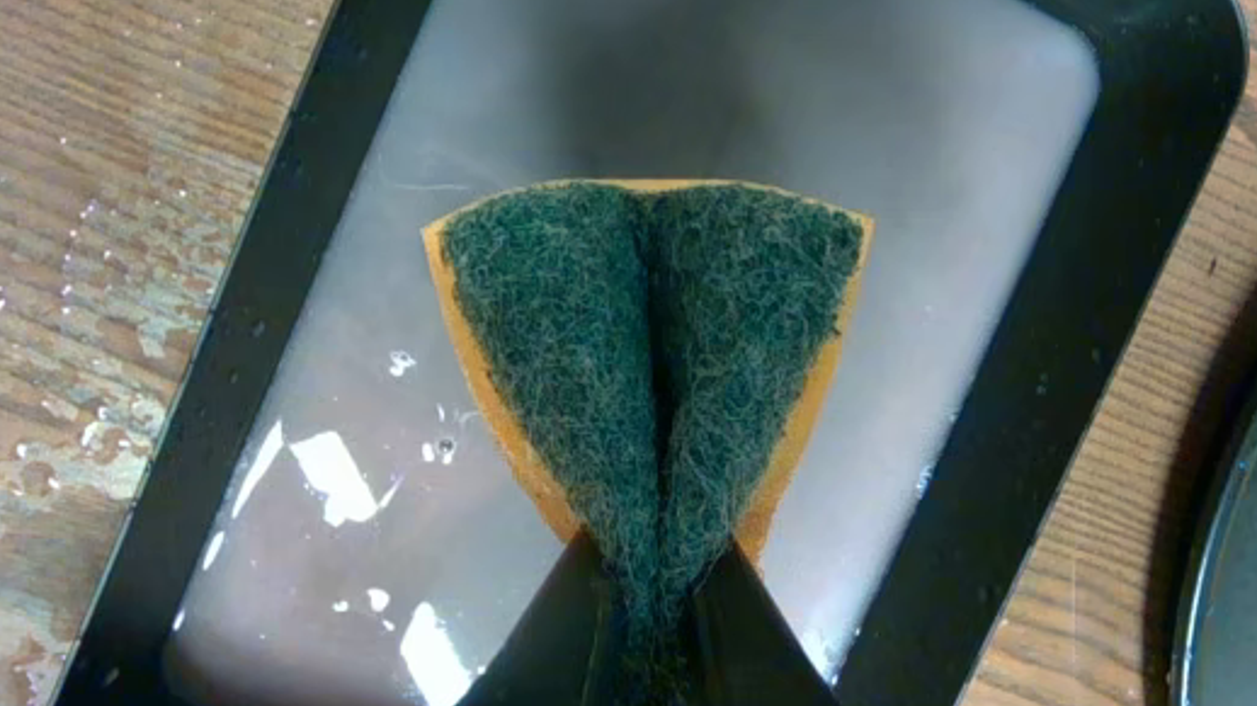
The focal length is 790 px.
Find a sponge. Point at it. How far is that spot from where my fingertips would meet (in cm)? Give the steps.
Where the fingertips would meet: at (646, 556), depth ≈ 9.5 cm
Sponge: at (644, 297), depth ≈ 9.7 cm
Ahead = object depth - fingertip depth = 9.7 - 9.5 = 0.2 cm
Right of the fingertips ≈ 0.0 cm
Down from the fingertips ≈ -3.1 cm
Distance = √(ahead² + right² + down²) = √(0.2² + 0.0² + (-3.1)²) = 3.1 cm
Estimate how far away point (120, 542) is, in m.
0.15
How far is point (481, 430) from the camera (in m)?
0.20
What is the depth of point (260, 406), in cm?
19.2
